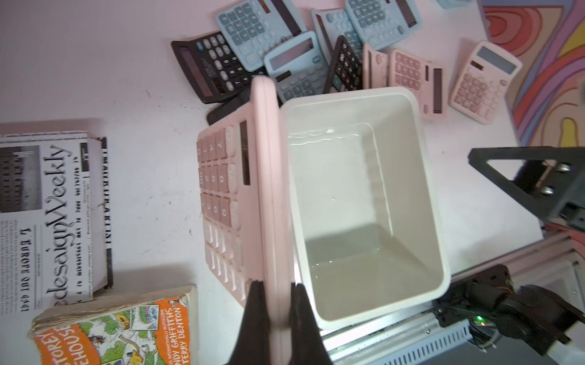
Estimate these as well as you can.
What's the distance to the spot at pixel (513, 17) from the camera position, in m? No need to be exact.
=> 0.51 m.
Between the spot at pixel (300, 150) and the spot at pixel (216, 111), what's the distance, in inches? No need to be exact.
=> 7 in.
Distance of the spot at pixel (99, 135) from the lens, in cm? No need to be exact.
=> 37 cm.
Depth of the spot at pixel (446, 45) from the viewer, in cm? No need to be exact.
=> 49 cm.
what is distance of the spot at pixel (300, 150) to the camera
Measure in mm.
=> 417 mm.
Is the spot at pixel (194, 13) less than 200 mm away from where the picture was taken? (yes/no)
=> No.
